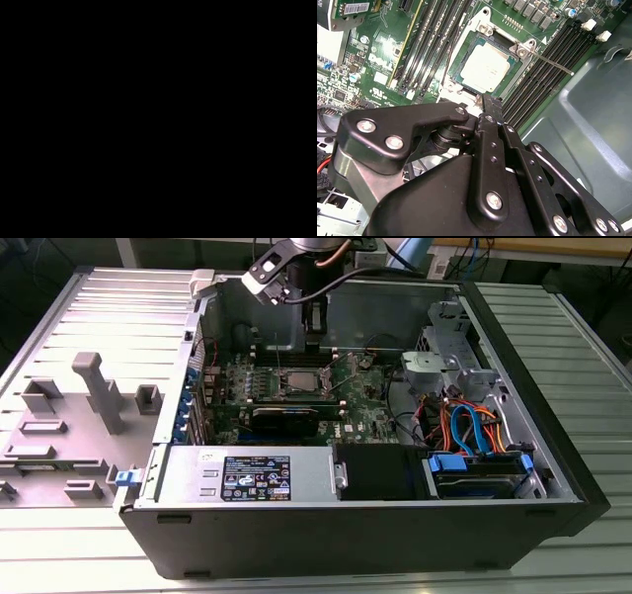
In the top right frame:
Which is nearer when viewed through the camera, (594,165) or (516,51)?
(594,165)

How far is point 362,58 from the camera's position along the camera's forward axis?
20.5 cm

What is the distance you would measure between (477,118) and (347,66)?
17.1cm

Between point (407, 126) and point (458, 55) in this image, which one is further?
point (458, 55)

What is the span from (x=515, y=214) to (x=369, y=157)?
55 millimetres

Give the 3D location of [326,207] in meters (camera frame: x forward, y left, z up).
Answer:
(0.217, 0.166, -0.102)

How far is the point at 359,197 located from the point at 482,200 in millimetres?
43

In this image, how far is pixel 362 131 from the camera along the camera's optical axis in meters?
0.066

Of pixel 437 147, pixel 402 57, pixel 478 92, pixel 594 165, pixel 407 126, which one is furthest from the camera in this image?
pixel 478 92

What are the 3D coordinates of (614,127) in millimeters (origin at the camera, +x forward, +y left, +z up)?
(154, -112, -8)

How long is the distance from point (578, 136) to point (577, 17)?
0.351 feet

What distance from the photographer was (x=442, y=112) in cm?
10.3

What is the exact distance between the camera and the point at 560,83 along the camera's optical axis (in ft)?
0.729

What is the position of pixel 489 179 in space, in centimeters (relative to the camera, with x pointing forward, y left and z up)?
(7.1, -0.6, -2.3)

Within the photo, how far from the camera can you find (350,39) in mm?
196

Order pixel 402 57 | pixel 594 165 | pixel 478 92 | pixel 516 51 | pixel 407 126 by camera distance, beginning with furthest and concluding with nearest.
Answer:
pixel 478 92 > pixel 516 51 > pixel 402 57 > pixel 594 165 > pixel 407 126

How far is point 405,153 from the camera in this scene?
69 millimetres

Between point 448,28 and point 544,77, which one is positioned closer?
point 448,28

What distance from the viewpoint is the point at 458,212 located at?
0.061 metres

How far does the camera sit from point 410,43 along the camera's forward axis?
0.181m

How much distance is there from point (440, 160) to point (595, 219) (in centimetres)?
24.5

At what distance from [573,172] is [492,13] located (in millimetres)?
162

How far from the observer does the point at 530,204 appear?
75 millimetres
